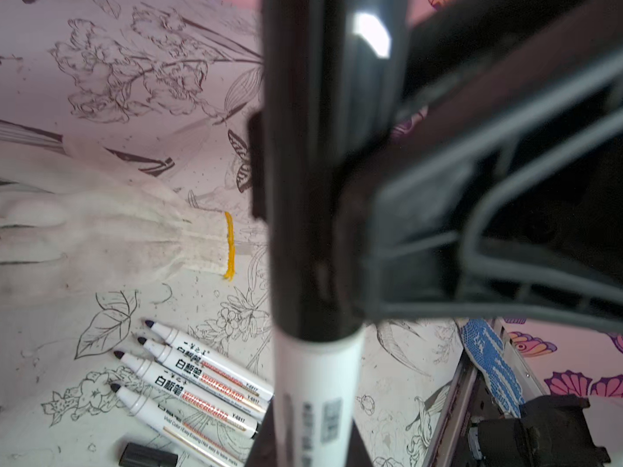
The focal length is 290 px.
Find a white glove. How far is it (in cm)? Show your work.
Pixel: (94, 231)
Edges: (63, 155), (72, 294)
Apparent size = sqrt((72 - 63)^2 + (294 - 155)^2) = 139 px
True size ≈ 10.6 cm
Depth = focal length * true size / apparent size = 290 * 10.6 / 139 = 22.1 cm
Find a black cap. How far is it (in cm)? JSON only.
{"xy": [144, 459], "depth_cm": 19.5}
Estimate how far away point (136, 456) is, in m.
0.193
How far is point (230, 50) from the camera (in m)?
0.463
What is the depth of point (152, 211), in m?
0.265
